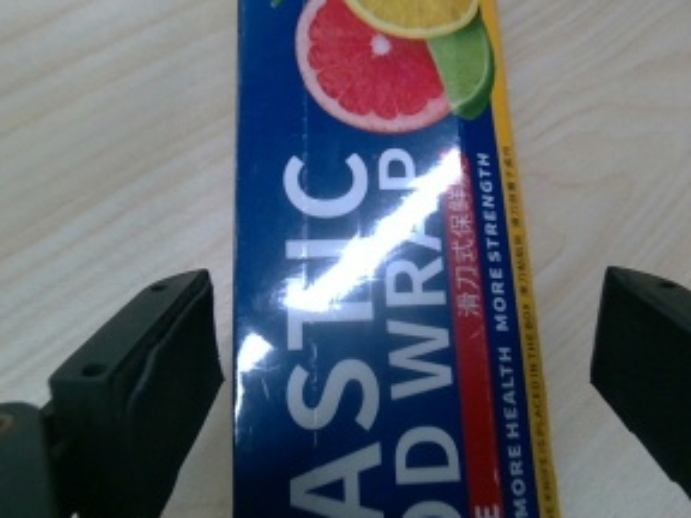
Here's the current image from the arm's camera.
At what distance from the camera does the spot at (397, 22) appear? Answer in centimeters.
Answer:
9.6 centimeters.
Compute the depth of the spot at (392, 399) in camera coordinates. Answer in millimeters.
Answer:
79 millimeters.
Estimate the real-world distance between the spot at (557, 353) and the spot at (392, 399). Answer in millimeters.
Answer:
80 millimeters.
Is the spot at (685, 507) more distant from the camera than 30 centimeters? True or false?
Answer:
False.
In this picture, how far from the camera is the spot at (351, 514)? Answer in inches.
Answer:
2.9 inches.
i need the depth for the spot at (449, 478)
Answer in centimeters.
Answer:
7.6 centimeters.
